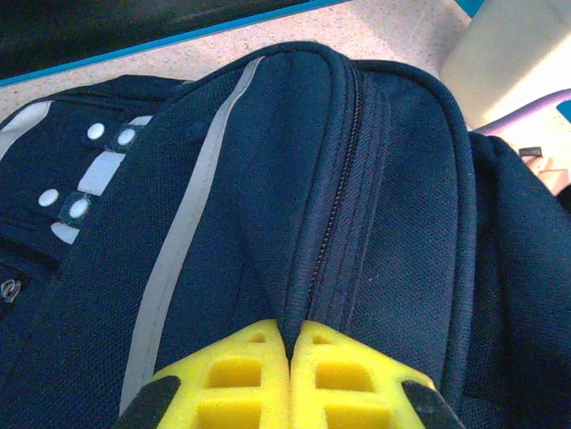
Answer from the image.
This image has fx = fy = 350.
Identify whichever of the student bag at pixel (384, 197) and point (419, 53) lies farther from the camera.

point (419, 53)

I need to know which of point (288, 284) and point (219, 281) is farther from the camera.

point (219, 281)

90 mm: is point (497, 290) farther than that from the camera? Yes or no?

Yes

